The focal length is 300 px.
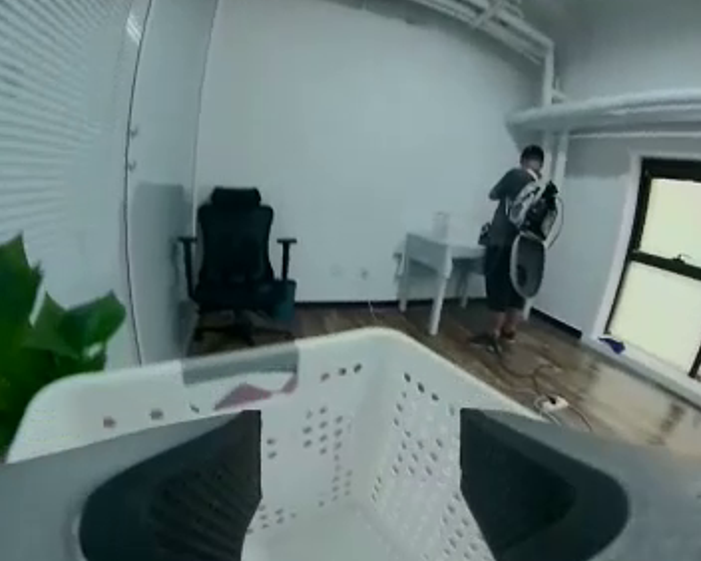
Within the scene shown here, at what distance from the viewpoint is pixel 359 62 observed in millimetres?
2080

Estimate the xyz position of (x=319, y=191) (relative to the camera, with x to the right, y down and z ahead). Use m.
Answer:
(-0.248, -0.697, 2.301)

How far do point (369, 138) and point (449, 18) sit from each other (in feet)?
4.90

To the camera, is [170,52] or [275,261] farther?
[275,261]

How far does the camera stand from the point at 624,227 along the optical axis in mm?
2036

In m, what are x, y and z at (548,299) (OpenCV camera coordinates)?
(2.052, 0.213, 2.749)

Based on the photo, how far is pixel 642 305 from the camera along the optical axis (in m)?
2.05

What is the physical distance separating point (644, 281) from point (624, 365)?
790 mm

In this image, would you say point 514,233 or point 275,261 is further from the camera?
point 275,261

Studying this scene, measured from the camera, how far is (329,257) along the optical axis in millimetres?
2496

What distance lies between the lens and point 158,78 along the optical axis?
91.7 centimetres

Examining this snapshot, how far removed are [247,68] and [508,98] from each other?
2.52 m

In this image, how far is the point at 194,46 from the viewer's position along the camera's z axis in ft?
4.16

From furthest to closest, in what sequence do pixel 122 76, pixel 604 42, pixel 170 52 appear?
1. pixel 604 42
2. pixel 170 52
3. pixel 122 76

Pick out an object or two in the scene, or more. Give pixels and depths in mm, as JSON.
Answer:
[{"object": "office chair", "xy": [235, 269], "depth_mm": 1979}, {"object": "standing person", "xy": [506, 231], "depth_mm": 2006}]

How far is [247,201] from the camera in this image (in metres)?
2.02

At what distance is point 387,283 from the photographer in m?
2.76

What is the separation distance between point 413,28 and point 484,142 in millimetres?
1267
